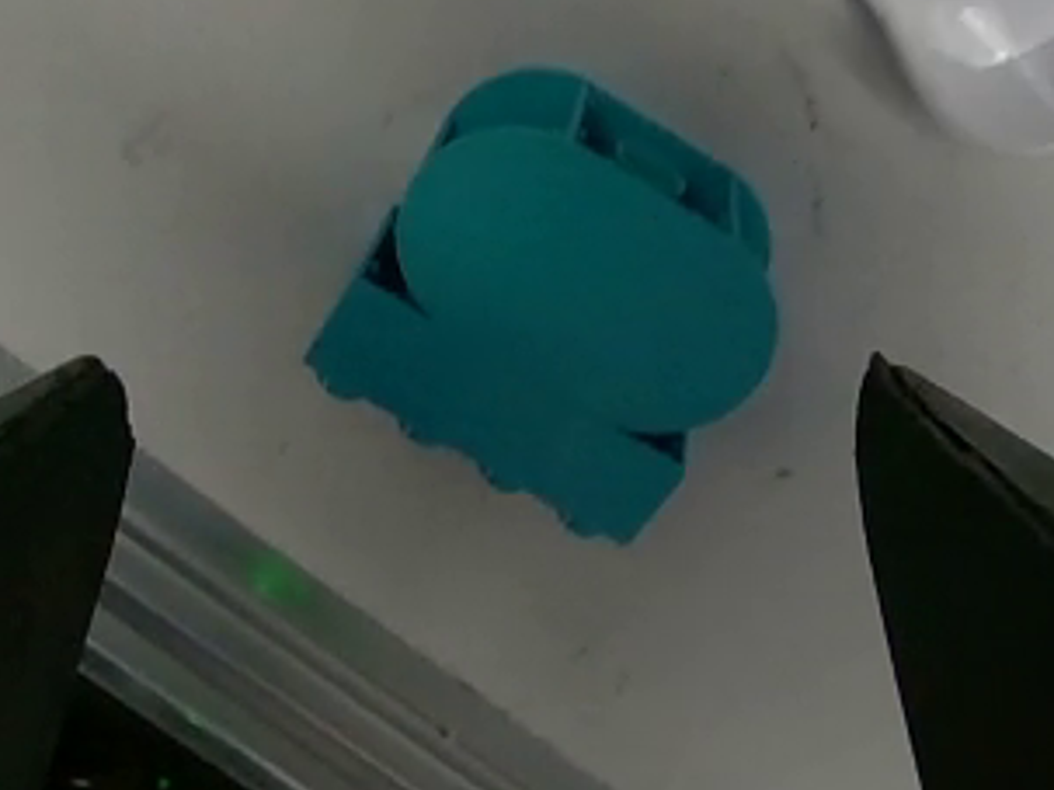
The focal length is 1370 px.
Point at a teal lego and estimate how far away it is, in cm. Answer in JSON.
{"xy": [558, 311], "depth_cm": 21.6}
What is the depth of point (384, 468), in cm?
27.0
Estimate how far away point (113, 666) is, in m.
0.303
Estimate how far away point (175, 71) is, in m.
0.240
